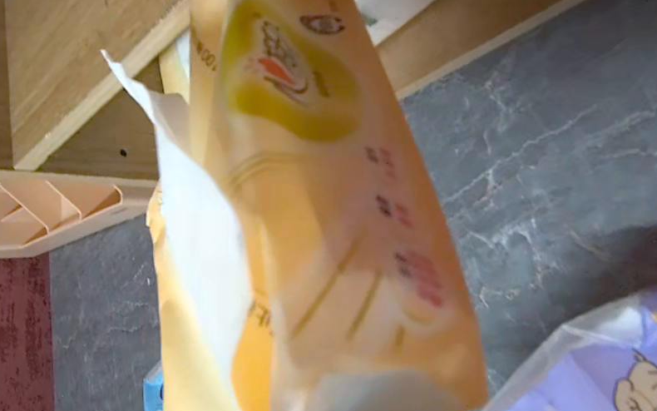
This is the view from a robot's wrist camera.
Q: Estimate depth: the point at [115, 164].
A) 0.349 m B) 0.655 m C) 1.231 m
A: A) 0.349 m
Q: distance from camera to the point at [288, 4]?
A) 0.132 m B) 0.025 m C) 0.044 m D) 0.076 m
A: A) 0.132 m
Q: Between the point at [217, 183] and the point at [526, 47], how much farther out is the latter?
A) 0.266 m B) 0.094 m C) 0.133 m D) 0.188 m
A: D) 0.188 m
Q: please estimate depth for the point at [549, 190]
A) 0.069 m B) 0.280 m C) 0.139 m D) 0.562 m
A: B) 0.280 m
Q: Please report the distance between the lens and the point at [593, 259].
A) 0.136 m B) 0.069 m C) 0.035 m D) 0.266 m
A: D) 0.266 m
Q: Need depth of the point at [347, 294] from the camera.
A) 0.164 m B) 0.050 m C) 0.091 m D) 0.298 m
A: C) 0.091 m
